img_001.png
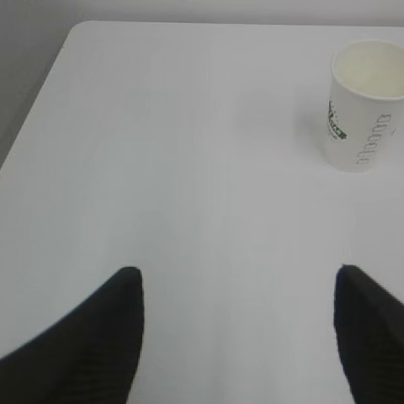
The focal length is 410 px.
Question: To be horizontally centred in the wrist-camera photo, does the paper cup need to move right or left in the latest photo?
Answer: left

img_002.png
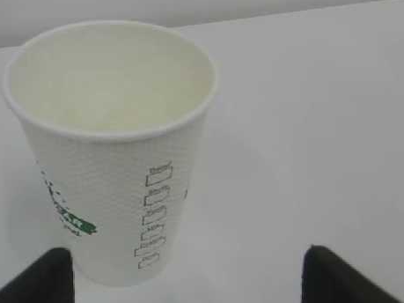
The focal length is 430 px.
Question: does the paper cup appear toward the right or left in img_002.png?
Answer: left

